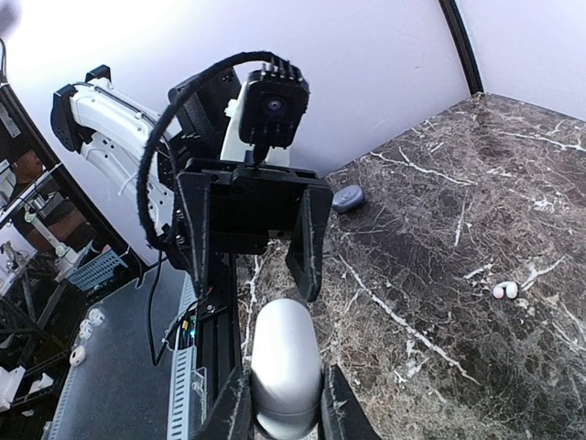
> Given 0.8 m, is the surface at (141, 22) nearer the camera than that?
yes
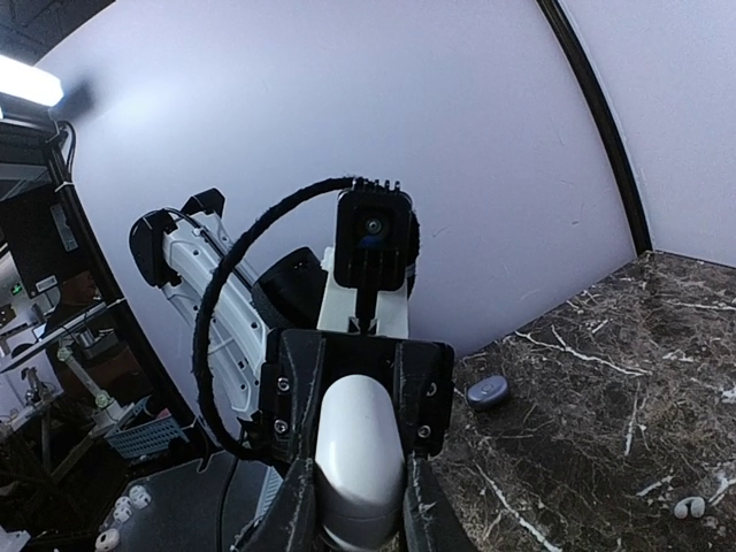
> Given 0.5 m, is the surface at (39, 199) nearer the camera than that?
no
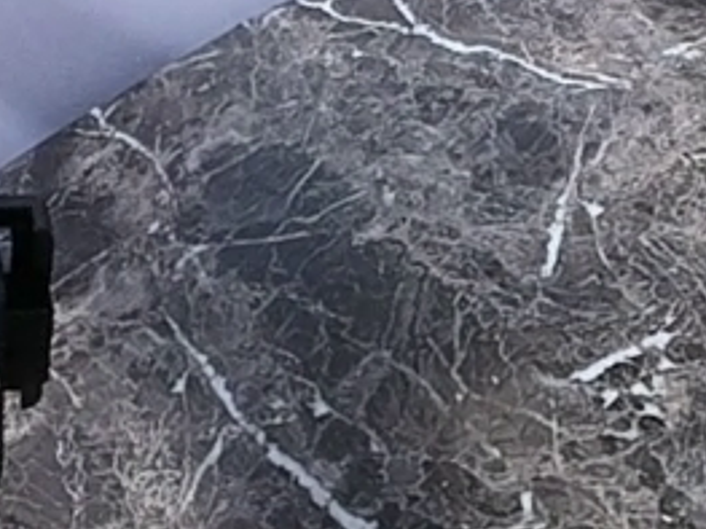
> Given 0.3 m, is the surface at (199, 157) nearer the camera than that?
no
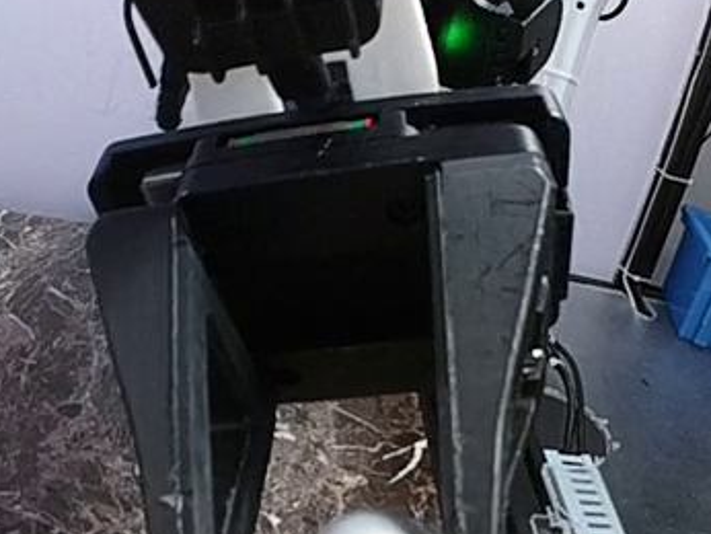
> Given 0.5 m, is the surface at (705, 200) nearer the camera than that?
no
